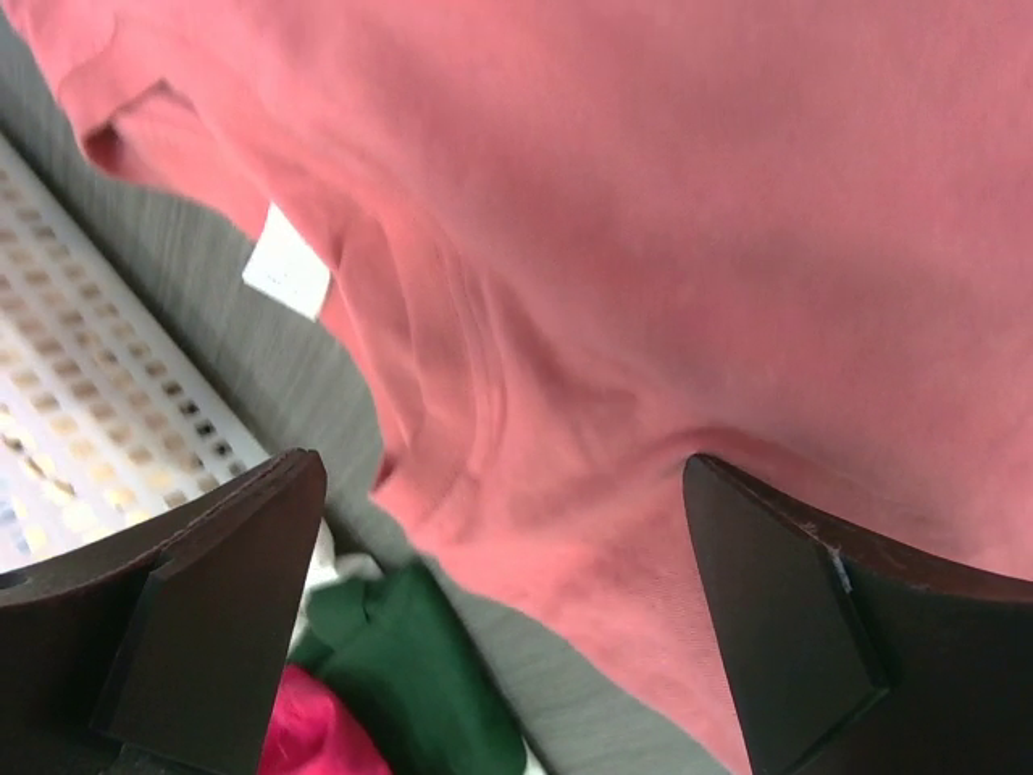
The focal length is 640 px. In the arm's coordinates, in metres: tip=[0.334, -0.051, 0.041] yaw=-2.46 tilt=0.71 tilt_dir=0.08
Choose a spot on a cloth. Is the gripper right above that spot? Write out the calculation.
Cloth: at (625, 234)
Spot straight below the gripper: (536, 441)
Gap right in the image ≈ 0.017 m
Gap up in the image ≈ 0.053 m
Image right, in the arm's axes = (cos(yaw), sin(yaw)) = (cos(-2.46), sin(-2.46)) = (-0.777, -0.630)
Image up, in the arm's axes = (-sin(yaw), cos(yaw)) = (0.630, -0.777)
Move = gap right × image right + gap up × image up = 0.017 × (-0.777, -0.630) + 0.053 × (0.630, -0.777) = (0.020, -0.052) m
New position = tip + move = (0.334, -0.051) + (0.020, -0.052) = (0.354, -0.103) m
Distance to move = √(0.020² + (-0.052)²) = 0.056 m
Lined up (within 0.02 m)? 0.056 ≥ 0.02, so no
